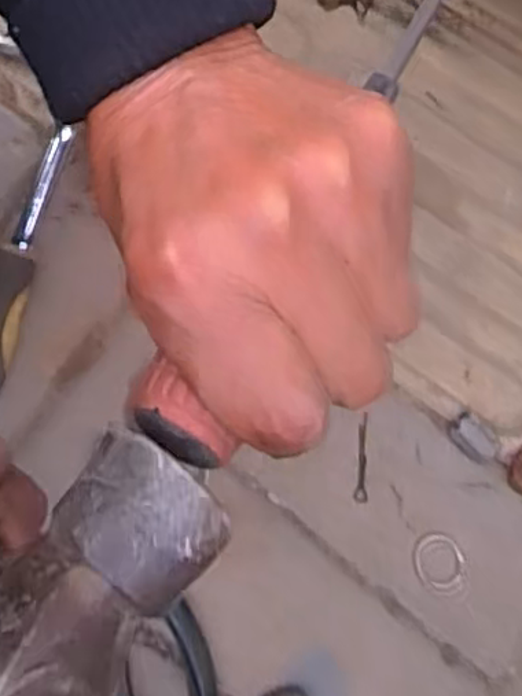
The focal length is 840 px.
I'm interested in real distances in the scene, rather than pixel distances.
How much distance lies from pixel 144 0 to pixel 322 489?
0.382m

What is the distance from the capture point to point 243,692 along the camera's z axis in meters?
0.528

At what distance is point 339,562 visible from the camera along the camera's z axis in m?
0.545

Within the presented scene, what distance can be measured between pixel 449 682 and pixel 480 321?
20.6 cm

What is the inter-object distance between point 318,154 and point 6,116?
42.5 cm

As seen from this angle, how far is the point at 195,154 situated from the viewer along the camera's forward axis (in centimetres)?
20.1

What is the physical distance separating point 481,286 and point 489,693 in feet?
0.764

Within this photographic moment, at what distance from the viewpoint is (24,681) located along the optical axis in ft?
0.599

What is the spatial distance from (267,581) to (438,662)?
0.105 metres

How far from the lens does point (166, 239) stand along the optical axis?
0.625 ft

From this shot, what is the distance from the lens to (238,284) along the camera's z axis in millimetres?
192

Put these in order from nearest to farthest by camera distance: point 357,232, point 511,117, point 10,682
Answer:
point 10,682
point 357,232
point 511,117

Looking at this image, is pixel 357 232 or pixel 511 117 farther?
pixel 511 117

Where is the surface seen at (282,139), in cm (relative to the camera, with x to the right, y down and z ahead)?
(0.5, -5.0, 19.8)

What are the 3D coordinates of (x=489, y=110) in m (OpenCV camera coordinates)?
(0.162, -0.169, 0.587)

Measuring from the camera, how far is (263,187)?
0.190 metres

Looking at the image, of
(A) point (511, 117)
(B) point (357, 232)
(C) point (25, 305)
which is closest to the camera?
(B) point (357, 232)

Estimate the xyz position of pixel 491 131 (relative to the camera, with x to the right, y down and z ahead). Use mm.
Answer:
(161, -153, 583)

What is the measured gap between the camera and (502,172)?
0.579m

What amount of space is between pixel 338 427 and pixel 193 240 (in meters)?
0.373

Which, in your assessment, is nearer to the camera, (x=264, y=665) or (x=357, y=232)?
(x=357, y=232)

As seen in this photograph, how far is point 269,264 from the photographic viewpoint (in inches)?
7.56
